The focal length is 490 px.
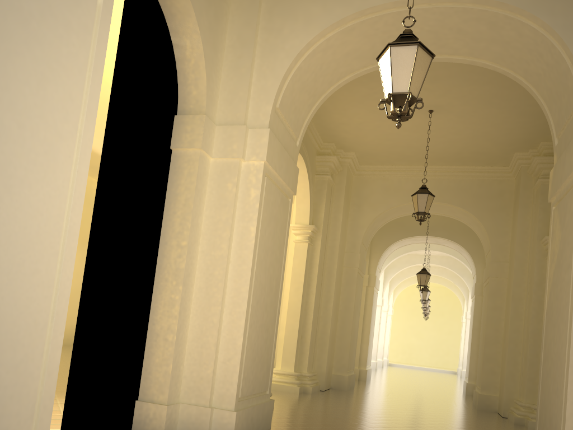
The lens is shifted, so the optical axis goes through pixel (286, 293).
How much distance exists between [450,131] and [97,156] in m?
11.6

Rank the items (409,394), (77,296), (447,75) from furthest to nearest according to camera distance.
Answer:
(77,296)
(409,394)
(447,75)

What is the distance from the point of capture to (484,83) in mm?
9382

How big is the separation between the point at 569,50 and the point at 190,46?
4324mm

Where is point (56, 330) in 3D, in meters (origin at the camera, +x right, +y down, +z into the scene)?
(-1.43, 0.23, 3.04)

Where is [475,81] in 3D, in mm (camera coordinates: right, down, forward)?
(3611, -4034, 9341)

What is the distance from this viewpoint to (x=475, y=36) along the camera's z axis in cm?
641

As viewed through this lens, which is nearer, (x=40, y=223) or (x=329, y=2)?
(x=40, y=223)

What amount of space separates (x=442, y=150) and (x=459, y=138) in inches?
34.9

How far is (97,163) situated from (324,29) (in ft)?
44.4

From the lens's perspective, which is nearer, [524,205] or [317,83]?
[317,83]

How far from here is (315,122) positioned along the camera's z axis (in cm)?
1194

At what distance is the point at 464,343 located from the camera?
97.2ft

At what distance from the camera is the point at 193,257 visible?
6.15m

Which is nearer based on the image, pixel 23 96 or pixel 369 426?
pixel 23 96

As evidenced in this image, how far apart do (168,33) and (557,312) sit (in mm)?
5667

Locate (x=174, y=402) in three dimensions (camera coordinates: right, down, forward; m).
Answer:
(-1.37, 1.33, 5.98)

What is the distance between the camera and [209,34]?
6.05m

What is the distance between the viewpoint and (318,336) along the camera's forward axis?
1338 cm

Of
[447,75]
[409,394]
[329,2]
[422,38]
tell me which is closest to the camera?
[329,2]

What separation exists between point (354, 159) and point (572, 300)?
9.59 metres

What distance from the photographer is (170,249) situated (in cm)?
603

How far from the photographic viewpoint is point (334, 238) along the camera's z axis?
13630 millimetres
